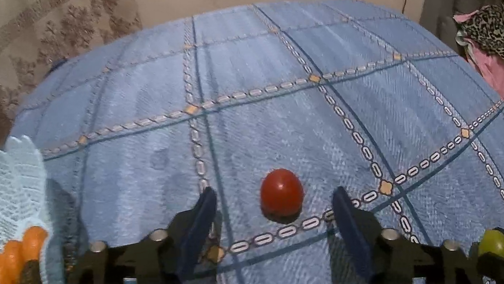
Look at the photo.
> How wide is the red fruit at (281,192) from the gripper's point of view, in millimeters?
26 mm
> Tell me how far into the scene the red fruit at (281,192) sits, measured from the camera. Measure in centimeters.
12.5 cm
